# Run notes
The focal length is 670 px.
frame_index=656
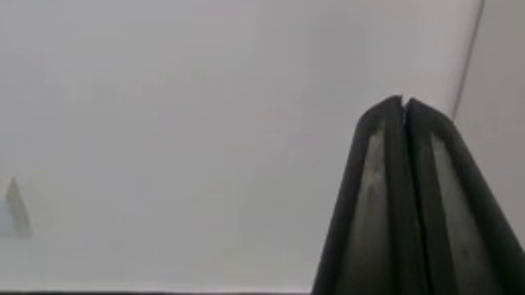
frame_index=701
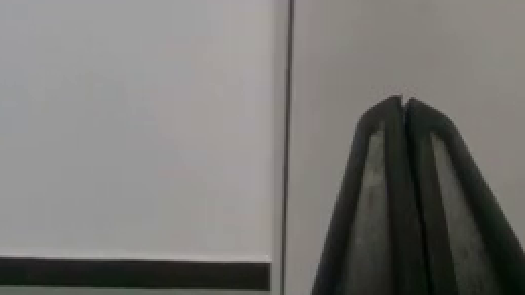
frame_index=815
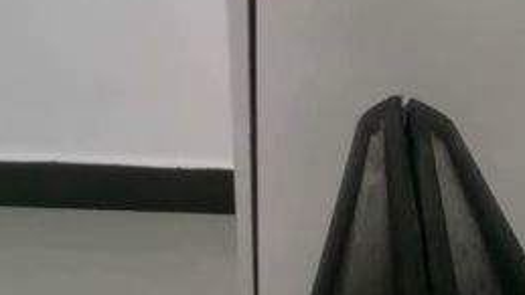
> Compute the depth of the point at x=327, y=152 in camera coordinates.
0.332 meters
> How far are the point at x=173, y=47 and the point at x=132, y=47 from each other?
0.037 meters
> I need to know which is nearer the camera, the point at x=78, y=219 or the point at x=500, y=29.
the point at x=500, y=29
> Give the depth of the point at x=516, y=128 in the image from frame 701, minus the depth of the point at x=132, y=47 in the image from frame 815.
-0.168 meters
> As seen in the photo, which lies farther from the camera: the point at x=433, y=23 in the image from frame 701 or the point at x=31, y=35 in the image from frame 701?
the point at x=31, y=35 in the image from frame 701
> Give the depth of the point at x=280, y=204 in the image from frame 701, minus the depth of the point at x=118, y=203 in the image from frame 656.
-0.339 meters
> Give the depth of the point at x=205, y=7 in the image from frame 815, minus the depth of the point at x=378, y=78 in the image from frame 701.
0.164 meters
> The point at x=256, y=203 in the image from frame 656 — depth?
0.843 meters
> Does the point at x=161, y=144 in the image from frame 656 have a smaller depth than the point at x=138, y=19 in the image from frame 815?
no
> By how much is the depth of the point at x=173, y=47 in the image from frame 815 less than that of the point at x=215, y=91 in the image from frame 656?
0.095 meters
